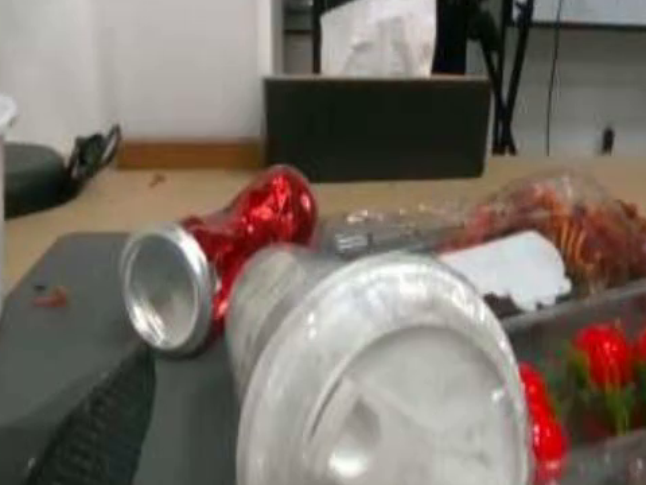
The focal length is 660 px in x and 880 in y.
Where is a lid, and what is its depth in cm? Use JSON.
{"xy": [381, 450], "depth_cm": 18.2}
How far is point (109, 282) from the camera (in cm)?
44.3
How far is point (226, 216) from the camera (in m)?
0.411
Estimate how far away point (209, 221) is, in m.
0.406
